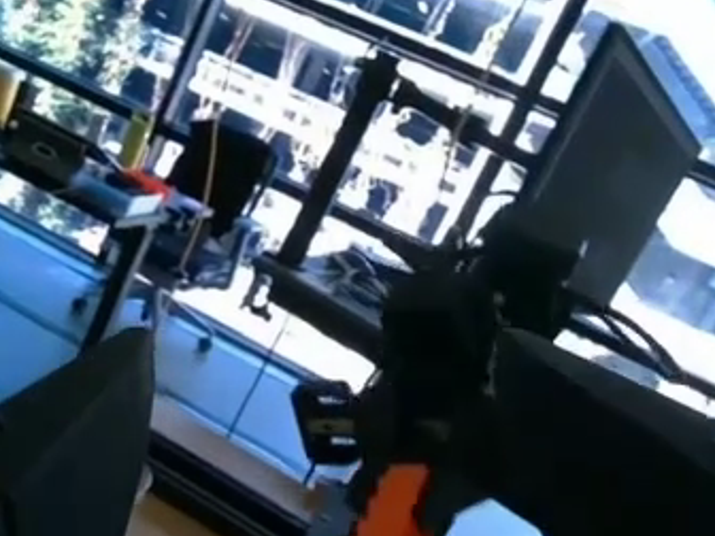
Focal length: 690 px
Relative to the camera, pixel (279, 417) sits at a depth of 302 cm.
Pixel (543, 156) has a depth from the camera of 91 cm.
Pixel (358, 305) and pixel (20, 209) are 294 cm apart.
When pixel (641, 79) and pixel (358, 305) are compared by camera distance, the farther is pixel (358, 305).
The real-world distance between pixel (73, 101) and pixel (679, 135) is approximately 306 cm.
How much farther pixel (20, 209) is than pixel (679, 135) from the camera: 227 cm.
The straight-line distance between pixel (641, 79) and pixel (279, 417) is 235 cm.
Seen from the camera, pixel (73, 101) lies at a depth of 341 cm.
